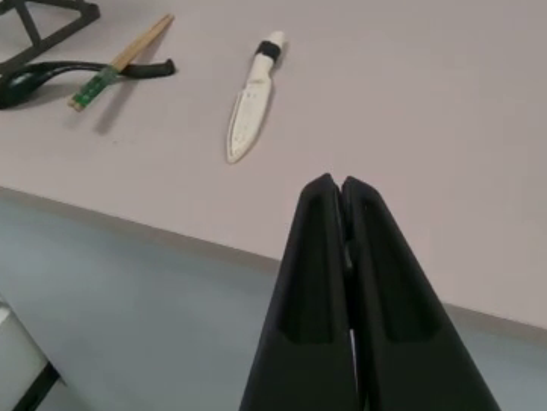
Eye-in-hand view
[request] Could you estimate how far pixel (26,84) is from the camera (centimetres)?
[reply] Close to 45.3 cm.
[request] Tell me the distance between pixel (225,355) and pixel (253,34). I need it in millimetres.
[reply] Roughly 354 mm in a straight line.
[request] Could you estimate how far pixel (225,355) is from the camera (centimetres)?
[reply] Close to 48.7 cm.
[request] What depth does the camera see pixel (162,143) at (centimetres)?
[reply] Somewhere near 41.8 cm.
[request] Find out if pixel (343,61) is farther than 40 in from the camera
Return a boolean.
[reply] false
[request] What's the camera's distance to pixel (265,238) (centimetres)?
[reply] It's roughly 33.8 cm from the lens.
